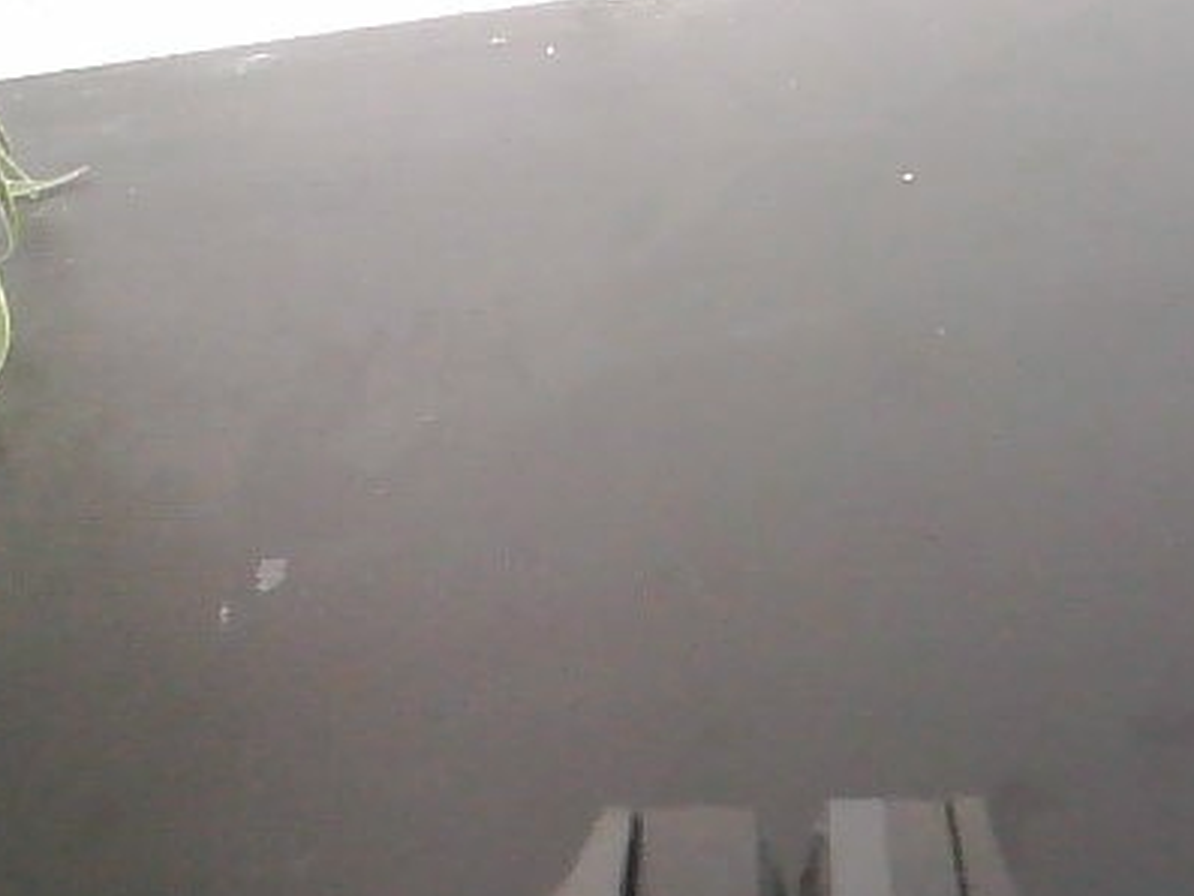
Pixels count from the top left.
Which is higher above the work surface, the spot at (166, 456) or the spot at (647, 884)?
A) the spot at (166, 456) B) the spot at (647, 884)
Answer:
B) the spot at (647, 884)
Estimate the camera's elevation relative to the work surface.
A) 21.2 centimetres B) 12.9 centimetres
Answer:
A) 21.2 centimetres
